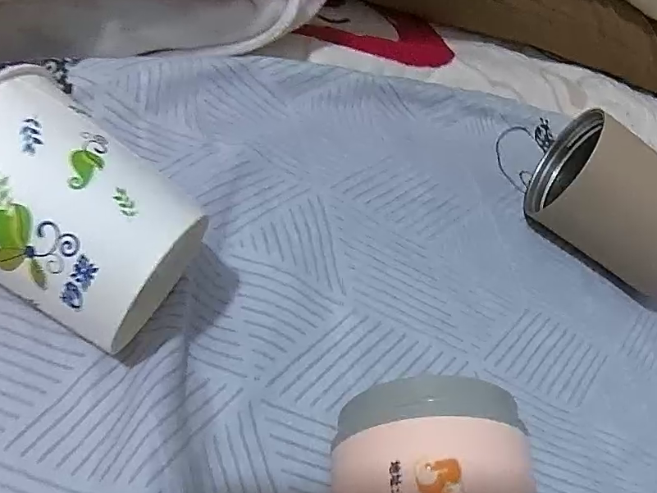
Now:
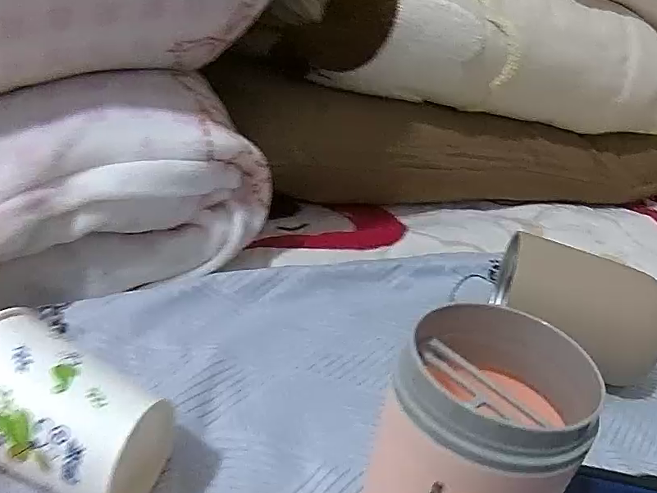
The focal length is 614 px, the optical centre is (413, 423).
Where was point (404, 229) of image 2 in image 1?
[451, 54]
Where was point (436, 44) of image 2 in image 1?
out of view
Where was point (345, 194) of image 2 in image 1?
[398, 1]
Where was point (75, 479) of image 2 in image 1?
[75, 303]
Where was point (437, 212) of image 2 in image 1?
[485, 46]
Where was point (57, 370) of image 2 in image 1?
[74, 157]
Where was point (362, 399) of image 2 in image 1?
[399, 240]
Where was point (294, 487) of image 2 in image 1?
[318, 334]
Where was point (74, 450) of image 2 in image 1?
[81, 269]
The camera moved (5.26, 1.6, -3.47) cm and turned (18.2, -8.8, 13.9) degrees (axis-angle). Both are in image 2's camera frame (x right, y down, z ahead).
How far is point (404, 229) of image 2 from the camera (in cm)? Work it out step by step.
Same point in image 1: (451, 54)
Lens distortion: too large to triangulate
Depth ≈ 51.8 cm
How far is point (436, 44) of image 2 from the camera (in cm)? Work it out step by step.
Same point in image 1: out of view, so can't triangulate
Depth ≈ 43.2 cm
